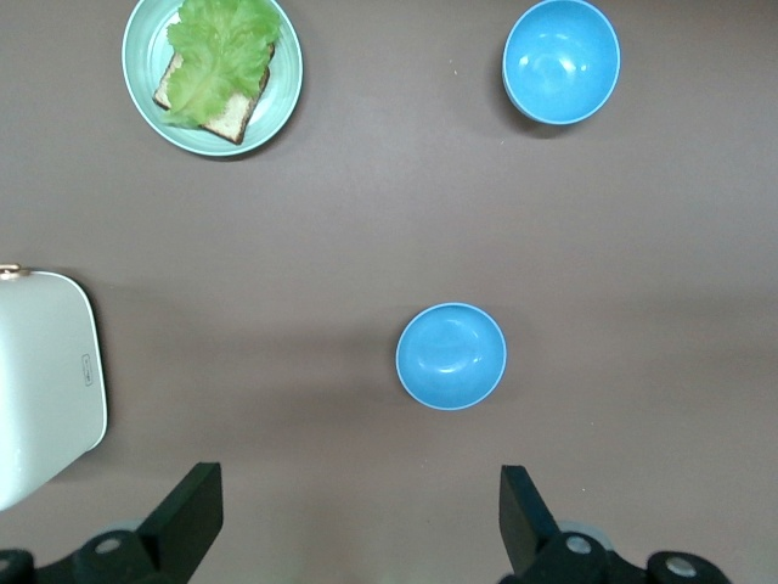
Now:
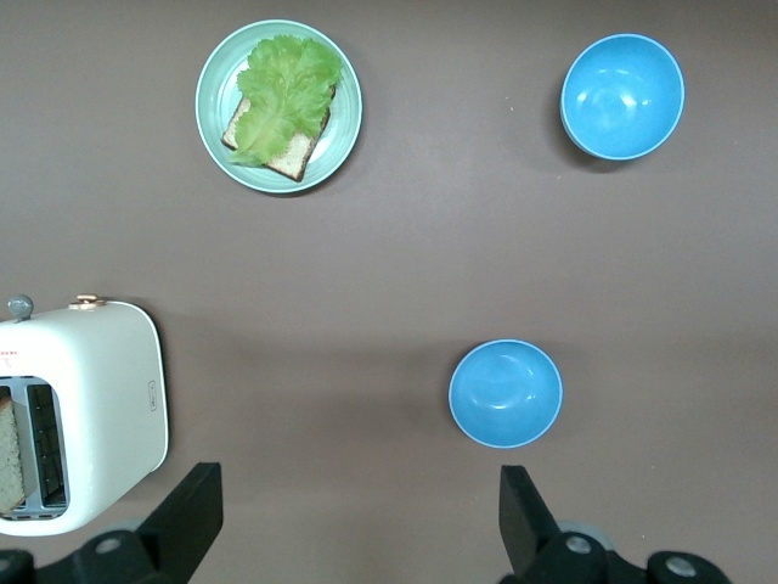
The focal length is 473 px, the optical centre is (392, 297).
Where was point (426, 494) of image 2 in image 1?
[376, 459]
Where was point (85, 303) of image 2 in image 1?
[6, 273]
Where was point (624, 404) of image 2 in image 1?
[565, 364]
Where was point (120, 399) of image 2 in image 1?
[50, 374]
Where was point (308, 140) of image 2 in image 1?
[246, 101]
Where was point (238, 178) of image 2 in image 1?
[173, 139]
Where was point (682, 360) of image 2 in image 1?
[618, 321]
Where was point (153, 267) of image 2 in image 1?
[83, 235]
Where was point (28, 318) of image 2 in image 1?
out of view
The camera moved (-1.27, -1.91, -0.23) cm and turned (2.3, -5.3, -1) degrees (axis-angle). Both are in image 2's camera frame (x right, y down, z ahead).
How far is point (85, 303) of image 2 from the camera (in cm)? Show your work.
In image 1: (6, 273)
Lens distortion: small
Without the rotation = (6, 273) rotated by (-2.3, 5.3, 1) degrees = (75, 287)
Disparity in y = 287 - 303 = -16 px
Pixels from centre = 287 - 297 = -10 px
Depth = (focal length * move down - pixels from centre * move ahead) / disparity = (473 * (-1.91) - (-10) * (-0.23)) / (-16) = (-903.43 - 2.3) / (-16) = -905.73 / (-16) = 56.6 cm
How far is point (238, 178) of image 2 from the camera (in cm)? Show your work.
In image 1: (173, 139)
Lens distortion: small
Without the rotation = (173, 139) rotated by (-2.3, 5.3, 1) degrees = (229, 162)
Disparity in y = 162 - 178 = -16 px
Pixels from centre = 162 - 297 = -135 px
Depth = (focal length * move down - pixels from centre * move ahead) / disparity = (473 * (-1.91) - (-135) * (-0.23)) / (-16) = (-903.43 - 31.05) / (-16) = -934.48 / (-16) = 58.4 cm
